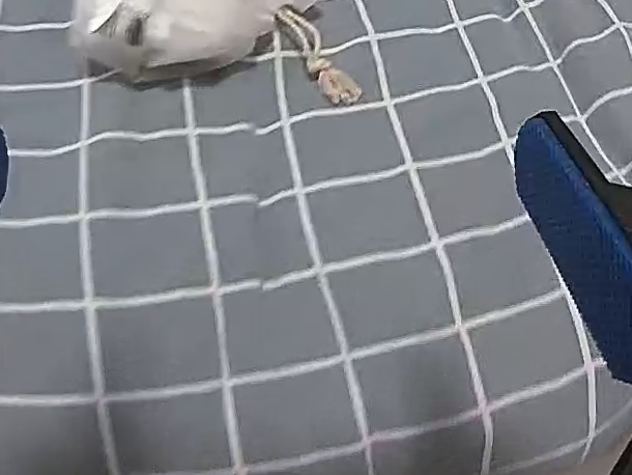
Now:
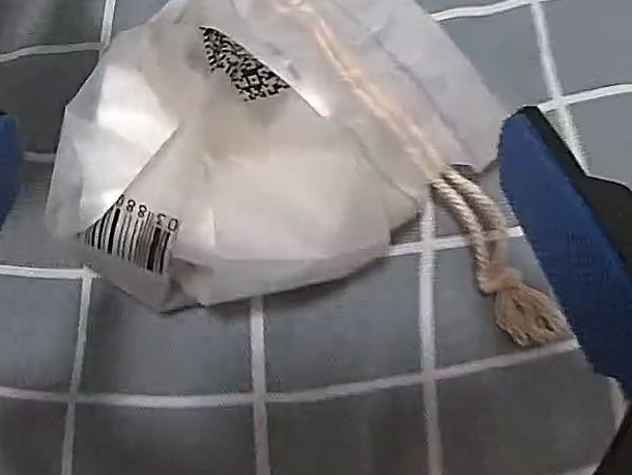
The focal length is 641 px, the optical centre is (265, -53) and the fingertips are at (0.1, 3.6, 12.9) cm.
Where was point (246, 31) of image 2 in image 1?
out of view
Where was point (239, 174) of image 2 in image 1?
[176, 0]
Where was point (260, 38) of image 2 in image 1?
out of view
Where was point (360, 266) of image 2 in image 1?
[242, 55]
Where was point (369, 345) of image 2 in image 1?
[250, 106]
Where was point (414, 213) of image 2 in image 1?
[269, 30]
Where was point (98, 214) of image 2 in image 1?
[103, 22]
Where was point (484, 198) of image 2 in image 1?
[307, 25]
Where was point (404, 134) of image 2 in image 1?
out of view
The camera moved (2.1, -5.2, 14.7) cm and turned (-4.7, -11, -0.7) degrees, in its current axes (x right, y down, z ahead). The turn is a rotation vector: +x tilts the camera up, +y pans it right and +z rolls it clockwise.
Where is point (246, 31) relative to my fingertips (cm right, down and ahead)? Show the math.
Same point in image 1: out of view, so can't triangulate
Estimated depth ≈ 15.2 cm
Right of the camera = (x - centre x) * depth / focal length = (246 - 265) * 15.2 / 641 = -0.5 cm
Down from the camera = (y - centre y) * depth / focal length = (31 - (-53)) * 15.2 / 641 = 2.0 cm
From the fingertips = (right, down, depth) - fingertips = (-0.5, 2.0, 15.2) - (0.1, 3.6, 12.9) = (-0.6, -1.6, 2.3) cm
Between the fingers? no
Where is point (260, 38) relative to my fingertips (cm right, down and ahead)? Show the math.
Same point in image 1: out of view, so can't triangulate
Estimated depth ≈ 15.0 cm
Right of the camera = (x - centre x) * depth / focal length = (260 - 265) * 15.0 / 641 = -0.1 cm
Down from the camera = (y - centre y) * depth / focal length = (38 - (-53)) * 15.0 / 641 = 2.1 cm
From the fingertips = (right, down, depth) - fingertips = (-0.1, 2.1, 15.0) - (0.1, 3.6, 12.9) = (-0.2, -1.5, 2.1) cm
Between the fingers? no
